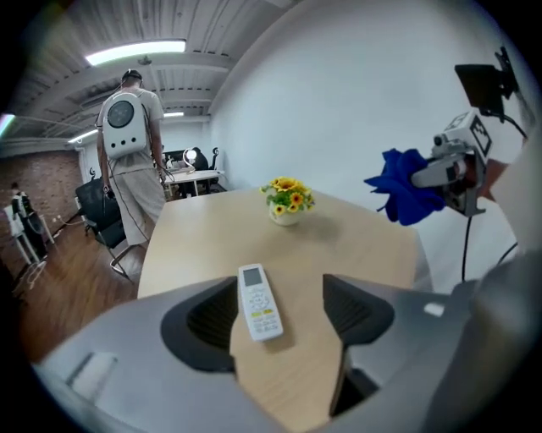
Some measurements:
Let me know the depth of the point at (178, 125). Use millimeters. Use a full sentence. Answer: The distance from the camera to the point at (178, 125) is 3324 mm.
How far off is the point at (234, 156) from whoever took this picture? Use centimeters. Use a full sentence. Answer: Looking through the camera, the point at (234, 156) is about 221.3 cm away.
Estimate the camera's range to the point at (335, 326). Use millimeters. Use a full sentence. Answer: In camera coordinates, the point at (335, 326) has a depth of 65 mm.
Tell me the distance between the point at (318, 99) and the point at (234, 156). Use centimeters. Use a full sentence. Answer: The estimated distance from the point at (234, 156) to the point at (318, 99) is 185.7 cm.
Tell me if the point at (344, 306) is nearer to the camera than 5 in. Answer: Yes
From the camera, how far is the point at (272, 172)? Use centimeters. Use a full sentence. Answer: The point at (272, 172) is at a depth of 137.6 cm.
